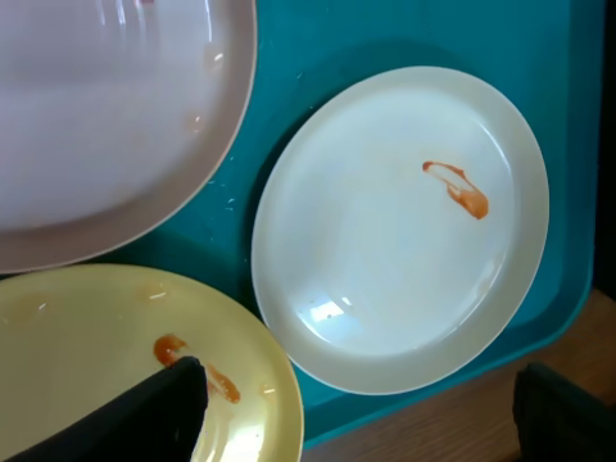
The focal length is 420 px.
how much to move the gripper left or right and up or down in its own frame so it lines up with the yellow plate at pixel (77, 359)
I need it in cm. Left by 13.0 centimetres / down by 6.5 centimetres
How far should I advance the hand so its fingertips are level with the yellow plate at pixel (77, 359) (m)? 0.074 metres
